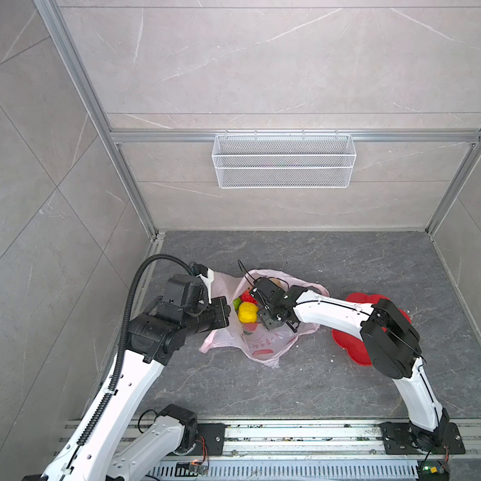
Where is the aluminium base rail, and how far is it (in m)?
(207, 443), 0.742 m
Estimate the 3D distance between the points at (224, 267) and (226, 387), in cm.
43.7
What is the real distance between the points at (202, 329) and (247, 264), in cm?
53.8
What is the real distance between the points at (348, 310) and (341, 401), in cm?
37.9
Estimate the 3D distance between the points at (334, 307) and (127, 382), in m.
0.389
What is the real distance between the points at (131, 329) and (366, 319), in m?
0.409
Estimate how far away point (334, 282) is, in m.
1.074
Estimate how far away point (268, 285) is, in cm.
74.6
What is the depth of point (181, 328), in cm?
50.7
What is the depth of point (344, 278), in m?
1.081
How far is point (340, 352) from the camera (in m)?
0.901
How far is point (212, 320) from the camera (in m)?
0.621
